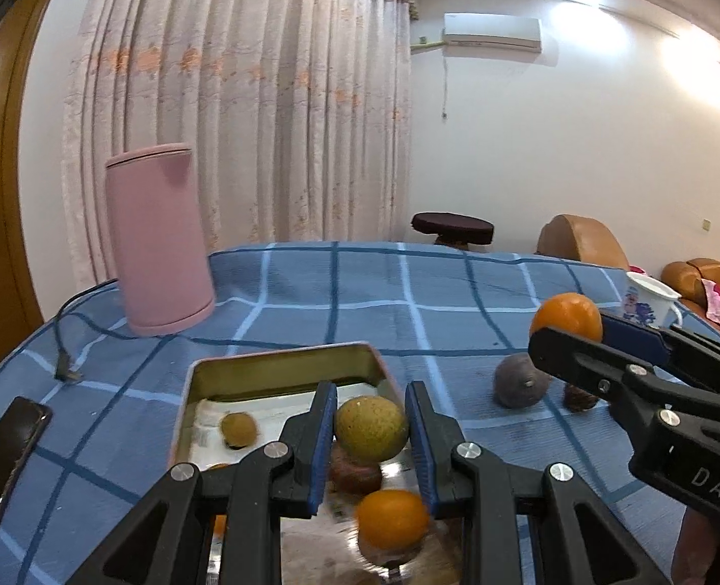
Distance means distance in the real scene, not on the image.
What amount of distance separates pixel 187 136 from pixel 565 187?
252.6 centimetres

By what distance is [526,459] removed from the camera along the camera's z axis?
187 millimetres

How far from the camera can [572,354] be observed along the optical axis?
9.4 cm

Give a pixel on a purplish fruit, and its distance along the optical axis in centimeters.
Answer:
(520, 380), 22.0 centimeters

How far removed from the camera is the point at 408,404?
109 mm

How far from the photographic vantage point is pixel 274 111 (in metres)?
1.180

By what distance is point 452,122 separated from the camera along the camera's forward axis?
7.473ft

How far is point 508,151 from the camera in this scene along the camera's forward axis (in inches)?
84.82

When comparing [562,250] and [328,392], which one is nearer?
[328,392]

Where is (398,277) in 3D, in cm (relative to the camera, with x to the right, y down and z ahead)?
(5.6, -2.1, 45.5)

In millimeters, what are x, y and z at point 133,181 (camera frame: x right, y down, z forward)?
(-249, -126, 264)

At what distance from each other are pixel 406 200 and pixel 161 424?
2.617 m

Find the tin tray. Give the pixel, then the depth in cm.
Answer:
(283, 366), 24.4 cm

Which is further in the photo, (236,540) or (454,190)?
(454,190)

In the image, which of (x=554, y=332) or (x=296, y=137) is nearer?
(x=554, y=332)

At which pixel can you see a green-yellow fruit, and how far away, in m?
(371, 429), 0.097 m

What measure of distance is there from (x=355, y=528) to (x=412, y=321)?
263 mm

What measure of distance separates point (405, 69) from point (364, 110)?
69.8 cm

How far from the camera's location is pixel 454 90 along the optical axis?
215.1cm

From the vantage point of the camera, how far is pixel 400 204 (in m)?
2.514
